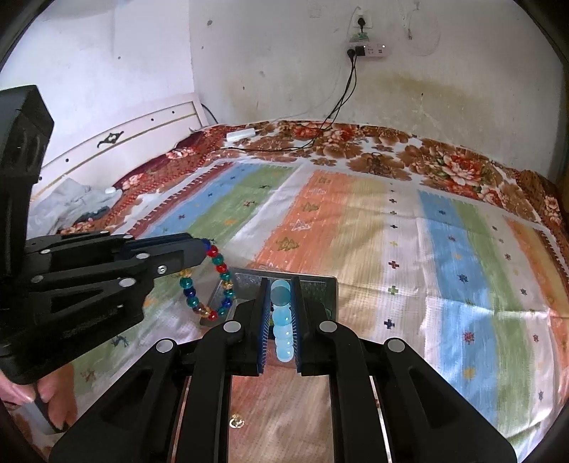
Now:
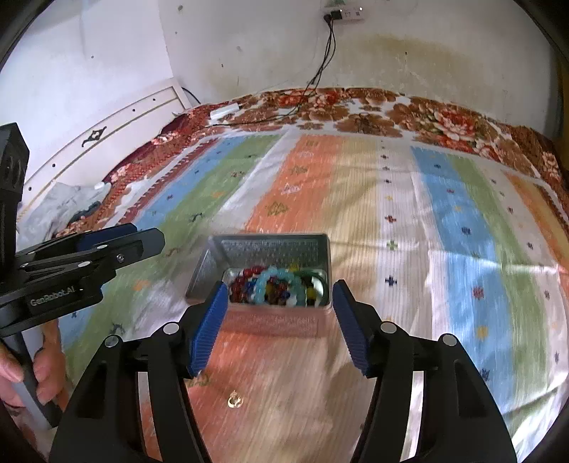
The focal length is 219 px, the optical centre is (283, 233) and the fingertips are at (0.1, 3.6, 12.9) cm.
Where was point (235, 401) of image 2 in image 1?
[236, 422]
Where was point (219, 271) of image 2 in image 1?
[229, 299]
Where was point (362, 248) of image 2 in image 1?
[365, 291]
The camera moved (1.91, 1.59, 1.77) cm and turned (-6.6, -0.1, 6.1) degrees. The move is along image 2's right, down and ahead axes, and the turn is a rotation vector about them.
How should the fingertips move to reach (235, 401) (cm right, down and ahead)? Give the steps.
In image 1: (236, 422)
Lens distortion: too large to triangulate
Depth ≈ 16.9 cm
Right of the camera ≈ -4.9 cm
Down from the camera ≈ 16.9 cm
From the fingertips = (right, down, depth) - fingertips = (-4.9, 16.9, 16.9) - (0.1, 3.6, 12.9) = (-5.0, 13.3, 4.0) cm
Between the fingers? no
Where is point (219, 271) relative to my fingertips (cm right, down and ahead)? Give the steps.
In image 1: (229, 299)
Lens distortion: small
Without the rotation = (229, 299) rotated by (6.6, 0.1, -6.1) degrees = (237, 277)
Shift in x = 237 - 219 = 18 px
Pixels from centre = 237 - 283 = -46 px
Depth = (focal length · move right - pixels from centre · move ahead) / shift = (219 · 1.91 - (-46) · 1.77) / 18 = (418.29 - (-81.42)) / 18 = 499.71 / 18 = 27.8 cm
Right of the camera ≈ -8.5 cm
Down from the camera ≈ 4.9 cm
From the fingertips = (right, down, depth) - fingertips = (-8.5, 4.9, 27.8) - (0.1, 3.6, 12.9) = (-8.6, 1.3, 14.9) cm
Between the fingers? no
